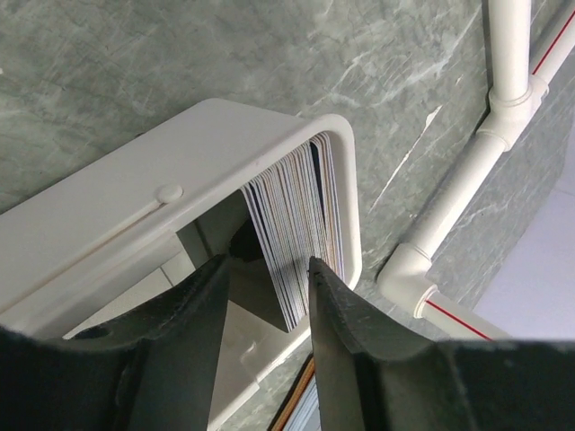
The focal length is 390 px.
The estimated depth of pixel 74,100 from the camera is 4.8 inches.
The estimated depth of pixel 315,95 from the camera is 7.8 inches.
The estimated depth of pixel 263,181 from the camera is 4.8 inches.
The estimated depth of pixel 526,175 from the camera is 22.8 inches.
The estimated depth of pixel 23,118 from the camera is 4.6 inches.
The estimated depth of pixel 29,74 from the camera is 4.4 inches.
In this image, the depth of pixel 218,175 is roughly 4.5 inches.
